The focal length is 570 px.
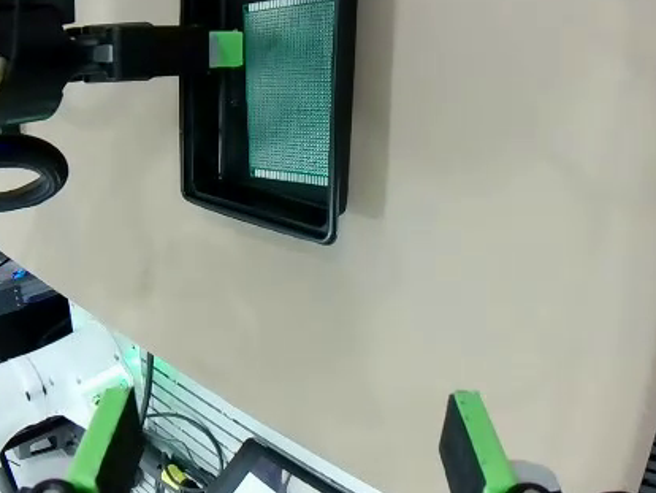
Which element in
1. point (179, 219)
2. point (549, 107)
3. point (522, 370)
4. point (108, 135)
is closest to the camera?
point (549, 107)

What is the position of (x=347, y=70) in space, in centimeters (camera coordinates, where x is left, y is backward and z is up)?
(-1.2, -31.2, 10.0)

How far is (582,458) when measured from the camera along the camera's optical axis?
0.287 meters

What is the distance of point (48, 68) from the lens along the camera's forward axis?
25.8cm

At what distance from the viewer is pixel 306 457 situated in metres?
0.662

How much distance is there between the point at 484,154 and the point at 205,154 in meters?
0.204

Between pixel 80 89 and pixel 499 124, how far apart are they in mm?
435

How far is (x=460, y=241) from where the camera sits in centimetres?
30.8

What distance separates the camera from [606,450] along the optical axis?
0.906 feet

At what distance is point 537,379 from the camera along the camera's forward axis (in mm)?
296

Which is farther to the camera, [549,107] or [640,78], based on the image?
[549,107]

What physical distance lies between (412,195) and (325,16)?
0.120 meters

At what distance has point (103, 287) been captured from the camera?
59.1cm

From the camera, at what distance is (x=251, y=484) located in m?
0.666

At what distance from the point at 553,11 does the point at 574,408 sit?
0.675 ft

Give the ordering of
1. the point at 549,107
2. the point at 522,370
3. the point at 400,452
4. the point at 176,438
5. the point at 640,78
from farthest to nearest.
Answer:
1. the point at 176,438
2. the point at 400,452
3. the point at 522,370
4. the point at 549,107
5. the point at 640,78

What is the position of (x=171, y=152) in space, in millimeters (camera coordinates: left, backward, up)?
(129, -453, 78)

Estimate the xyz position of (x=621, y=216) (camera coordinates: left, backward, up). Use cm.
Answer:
(-14.1, -24.7, 1.4)

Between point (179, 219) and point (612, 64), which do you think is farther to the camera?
point (179, 219)

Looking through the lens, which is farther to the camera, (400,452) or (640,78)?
(400,452)

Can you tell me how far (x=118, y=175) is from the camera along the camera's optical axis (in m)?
0.514

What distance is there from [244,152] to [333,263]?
102mm
